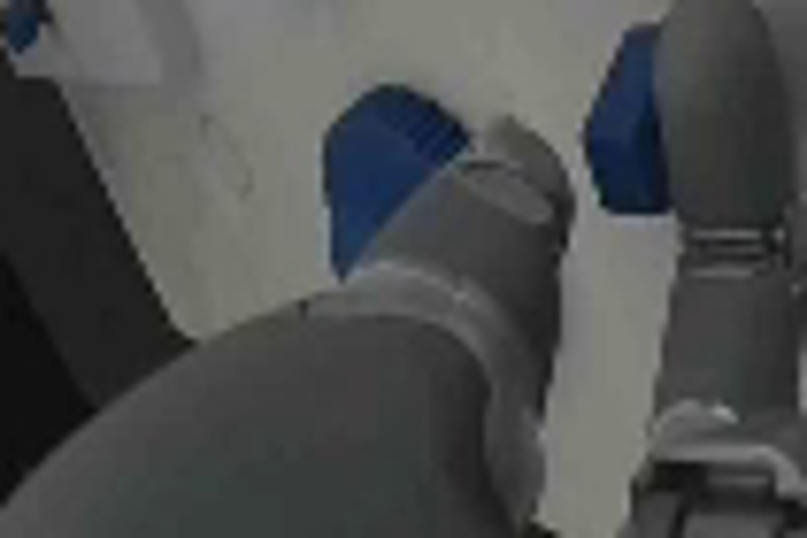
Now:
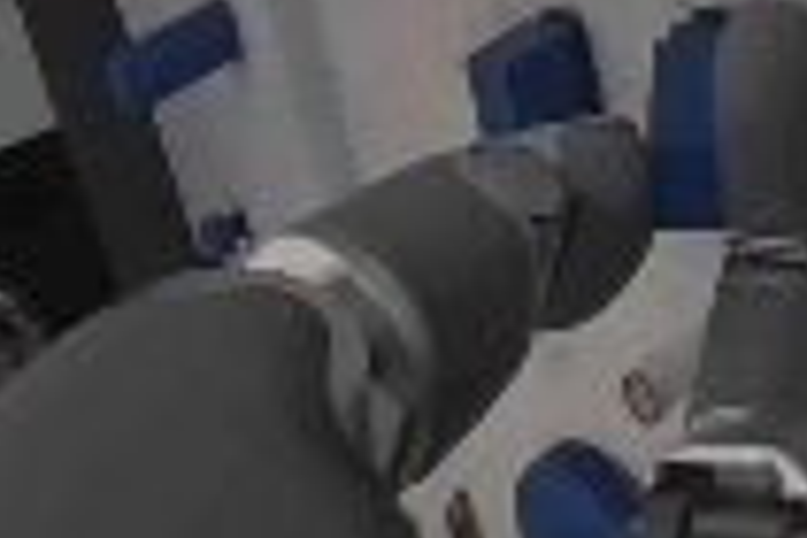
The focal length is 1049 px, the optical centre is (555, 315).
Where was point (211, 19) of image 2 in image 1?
out of view
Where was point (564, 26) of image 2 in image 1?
out of view
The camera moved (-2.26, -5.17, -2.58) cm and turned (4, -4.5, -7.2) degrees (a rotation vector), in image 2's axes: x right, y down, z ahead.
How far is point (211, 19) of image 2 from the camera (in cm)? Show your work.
Match in image 1: out of view, so can't triangulate
Depth by eye ~ 27.8 cm
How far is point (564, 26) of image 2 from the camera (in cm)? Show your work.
Match in image 1: out of view, so can't triangulate
Depth by eye ~ 16.8 cm
